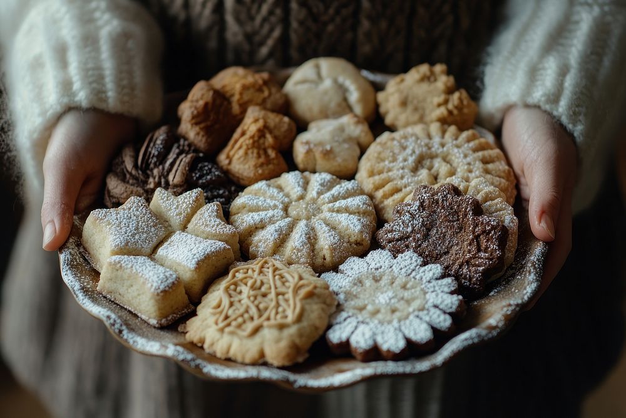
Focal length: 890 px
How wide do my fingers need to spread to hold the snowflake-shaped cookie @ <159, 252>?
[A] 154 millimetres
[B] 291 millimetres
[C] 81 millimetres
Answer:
[C] 81 millimetres
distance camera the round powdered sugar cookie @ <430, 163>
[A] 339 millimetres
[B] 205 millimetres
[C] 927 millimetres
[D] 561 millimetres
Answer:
[D] 561 millimetres
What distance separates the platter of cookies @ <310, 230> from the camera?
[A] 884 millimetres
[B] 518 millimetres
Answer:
[B] 518 millimetres
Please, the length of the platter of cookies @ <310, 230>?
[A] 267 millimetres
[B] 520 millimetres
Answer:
[A] 267 millimetres
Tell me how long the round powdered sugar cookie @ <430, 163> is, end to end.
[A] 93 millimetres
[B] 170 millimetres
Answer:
[A] 93 millimetres
